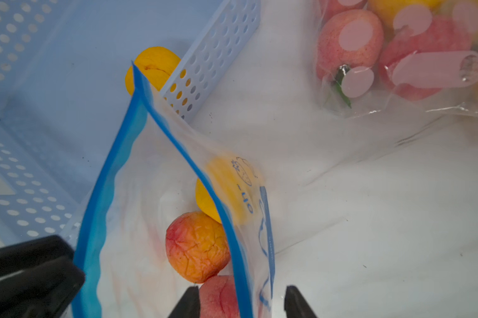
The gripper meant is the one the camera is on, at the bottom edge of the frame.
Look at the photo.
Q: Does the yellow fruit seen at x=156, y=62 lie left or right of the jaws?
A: Left.
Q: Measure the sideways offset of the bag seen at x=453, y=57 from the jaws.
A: Right by 16.0 centimeters.
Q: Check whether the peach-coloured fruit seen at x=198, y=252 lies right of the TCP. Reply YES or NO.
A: NO.
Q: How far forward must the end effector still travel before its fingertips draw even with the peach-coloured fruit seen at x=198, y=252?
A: Around 6.5 centimeters.
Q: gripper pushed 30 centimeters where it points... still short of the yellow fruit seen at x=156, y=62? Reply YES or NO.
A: NO.
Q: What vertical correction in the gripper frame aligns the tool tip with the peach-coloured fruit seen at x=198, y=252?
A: Down by 3.6 centimeters.
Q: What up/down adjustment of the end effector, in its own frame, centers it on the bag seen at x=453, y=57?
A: Up by 9.5 centimeters.
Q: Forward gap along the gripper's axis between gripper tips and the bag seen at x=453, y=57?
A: Around 12.0 centimeters.
